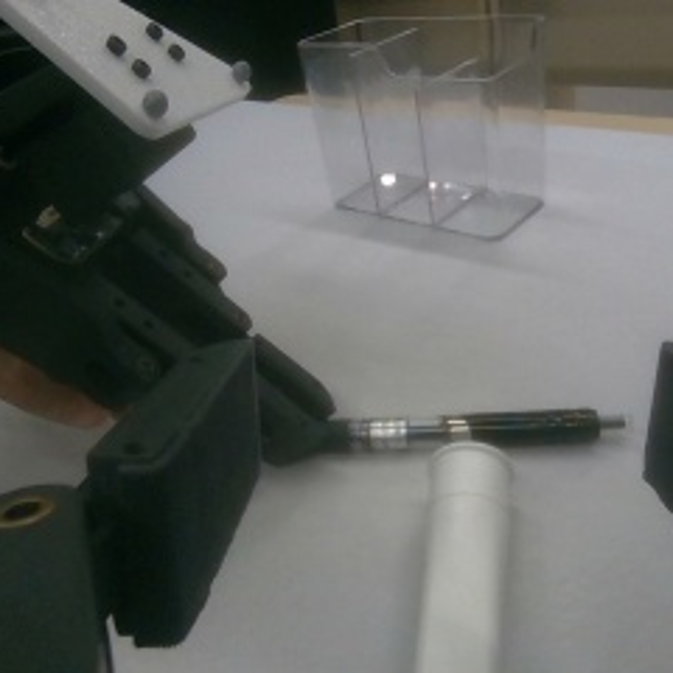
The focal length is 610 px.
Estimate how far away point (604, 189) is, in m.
0.37
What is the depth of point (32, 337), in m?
0.16
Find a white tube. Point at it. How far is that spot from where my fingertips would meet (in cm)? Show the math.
Where the fingertips would meet: pixel (445, 372), depth ≈ 11.2 cm
White tube: pixel (469, 466), depth ≈ 17.8 cm
Ahead = object depth − fingertip depth = 17.8 − 11.2 = 6.6 cm
Right of the fingertips ≈ 1.2 cm
Down from the fingertips ≈ 3.1 cm
Straight-line distance = √(ahead² + right² + down²) = √(6.6² + 1.2² + 3.1²) = 7.4 cm
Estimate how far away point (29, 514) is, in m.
0.06
